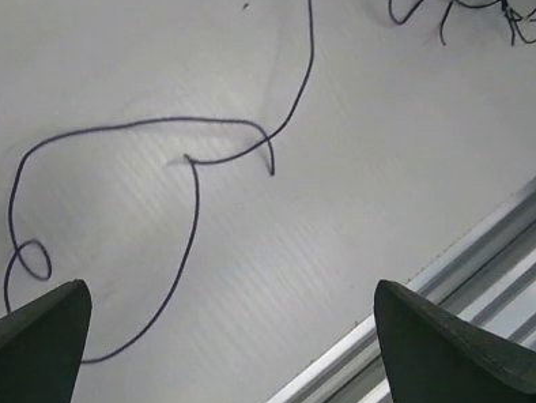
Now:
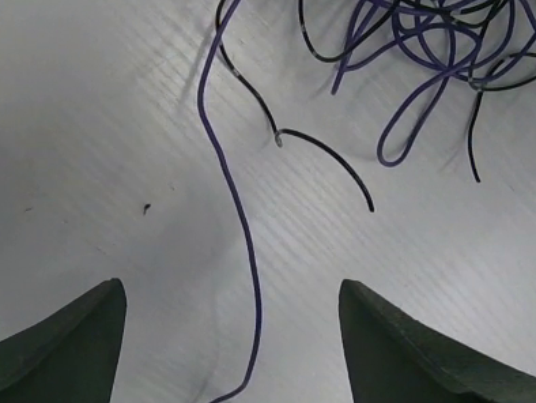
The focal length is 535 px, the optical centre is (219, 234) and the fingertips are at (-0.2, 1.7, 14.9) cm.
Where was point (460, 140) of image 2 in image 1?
[435, 30]
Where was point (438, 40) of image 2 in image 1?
out of view
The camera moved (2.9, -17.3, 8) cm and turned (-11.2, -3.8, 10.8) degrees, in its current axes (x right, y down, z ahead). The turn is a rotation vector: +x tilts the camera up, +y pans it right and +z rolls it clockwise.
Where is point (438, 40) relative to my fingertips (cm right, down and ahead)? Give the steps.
Same point in image 1: out of view, so can't triangulate
Depth ≈ 18.4 cm
Right of the camera ≈ 7.7 cm
Down from the camera ≈ -6.8 cm
Offset = (right, down, depth) - fingertips = (7.7, -6.8, 18.4) - (-0.2, 1.7, 14.9) = (7.9, -8.5, 3.5) cm
Would closing now pinch that exact spot? no
